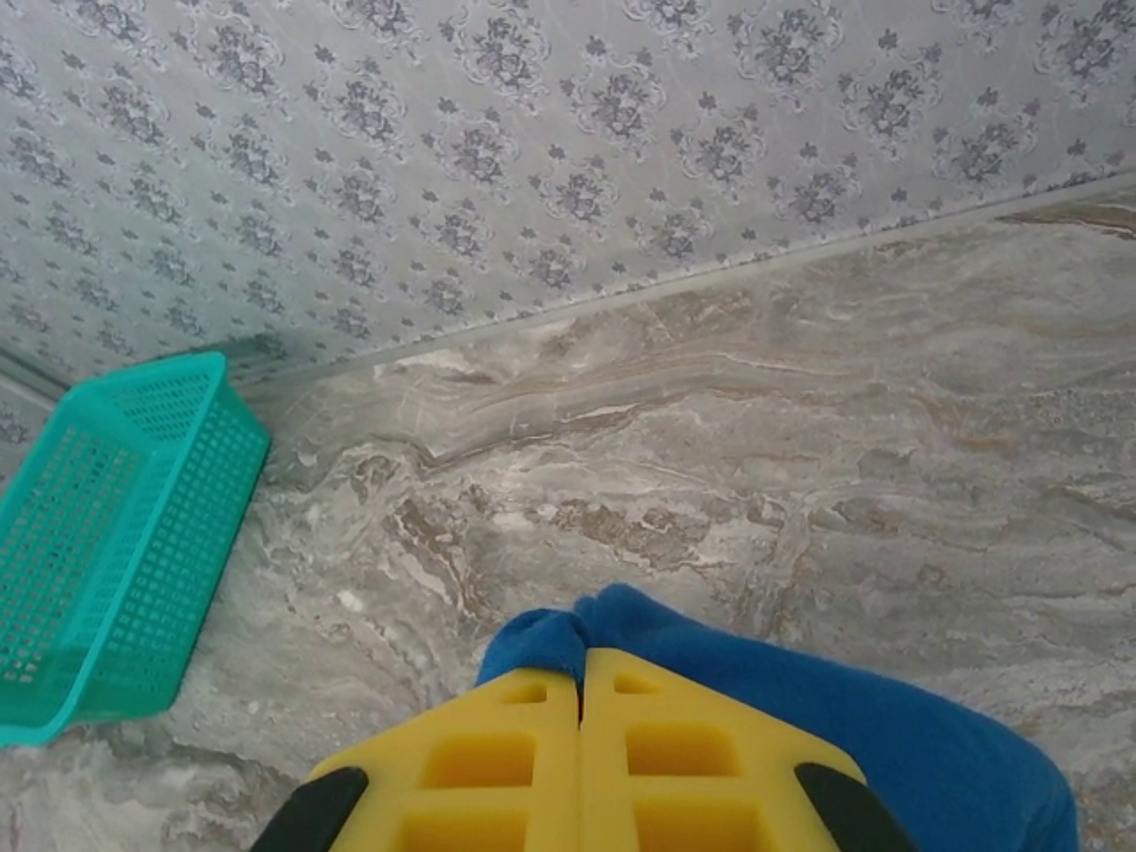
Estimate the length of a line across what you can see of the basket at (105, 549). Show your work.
Physical size ≈ 35.0 cm
Opposite edges: (32, 745), (180, 355)
Apparent size = √((180 - 32)² + (745 - 355)²) = 417 px
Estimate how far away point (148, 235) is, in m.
0.628
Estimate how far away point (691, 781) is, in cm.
6.1
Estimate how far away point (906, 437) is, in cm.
44.8
